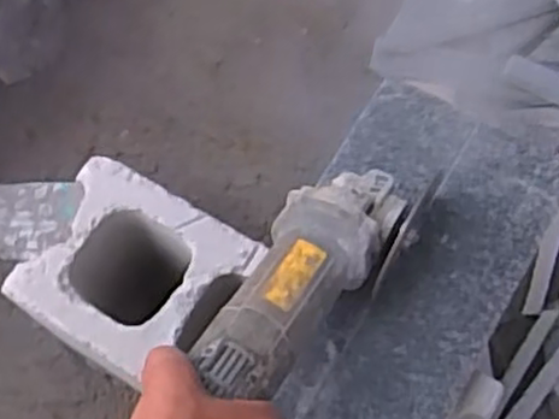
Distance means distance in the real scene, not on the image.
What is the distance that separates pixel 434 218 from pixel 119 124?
42.7 centimetres

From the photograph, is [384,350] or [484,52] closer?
[384,350]

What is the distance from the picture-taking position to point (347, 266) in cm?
58.4

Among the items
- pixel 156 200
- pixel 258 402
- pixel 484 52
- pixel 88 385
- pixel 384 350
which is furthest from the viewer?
pixel 484 52

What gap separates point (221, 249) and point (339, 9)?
1.324ft

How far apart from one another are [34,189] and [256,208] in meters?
0.243

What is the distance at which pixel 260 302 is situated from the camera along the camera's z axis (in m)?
0.545

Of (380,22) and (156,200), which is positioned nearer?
(156,200)

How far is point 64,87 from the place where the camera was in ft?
3.196

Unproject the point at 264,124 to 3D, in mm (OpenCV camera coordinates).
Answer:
(-17, -95, 943)

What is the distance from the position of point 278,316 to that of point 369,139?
21.2 centimetres

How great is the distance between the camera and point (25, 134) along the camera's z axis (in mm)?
949

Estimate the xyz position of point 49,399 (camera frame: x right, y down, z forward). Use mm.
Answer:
(-225, 186, 837)

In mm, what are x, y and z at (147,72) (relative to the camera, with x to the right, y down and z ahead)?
(-152, -157, 974)

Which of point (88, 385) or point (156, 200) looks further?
point (88, 385)

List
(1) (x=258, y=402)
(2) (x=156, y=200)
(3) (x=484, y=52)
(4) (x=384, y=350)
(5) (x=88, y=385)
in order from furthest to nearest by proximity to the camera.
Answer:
(3) (x=484, y=52) > (5) (x=88, y=385) > (2) (x=156, y=200) > (4) (x=384, y=350) > (1) (x=258, y=402)

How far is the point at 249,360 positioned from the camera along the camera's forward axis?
1.699 ft

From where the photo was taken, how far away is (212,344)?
52.5 centimetres

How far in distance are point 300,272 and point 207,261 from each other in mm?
143

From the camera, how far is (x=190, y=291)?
67.3cm

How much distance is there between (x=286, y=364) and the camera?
21.00 inches

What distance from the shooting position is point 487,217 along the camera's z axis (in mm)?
664

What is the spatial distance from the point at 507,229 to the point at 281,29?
0.424 m
